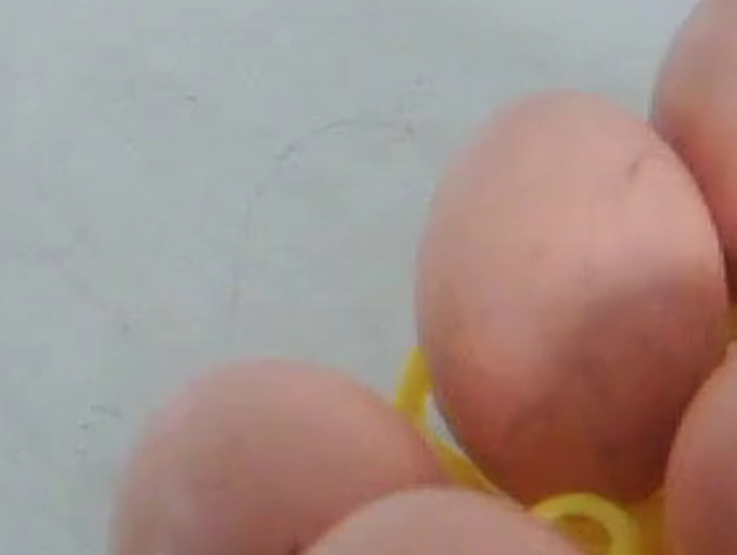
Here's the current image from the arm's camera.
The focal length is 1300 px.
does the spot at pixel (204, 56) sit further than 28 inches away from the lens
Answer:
Nope
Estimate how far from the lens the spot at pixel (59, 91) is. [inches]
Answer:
13.1 inches
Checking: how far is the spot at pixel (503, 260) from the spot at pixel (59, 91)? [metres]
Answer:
0.203 metres
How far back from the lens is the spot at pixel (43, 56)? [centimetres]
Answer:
34.6 centimetres
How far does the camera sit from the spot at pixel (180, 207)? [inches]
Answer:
11.4 inches
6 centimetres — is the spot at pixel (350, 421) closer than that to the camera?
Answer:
Nope
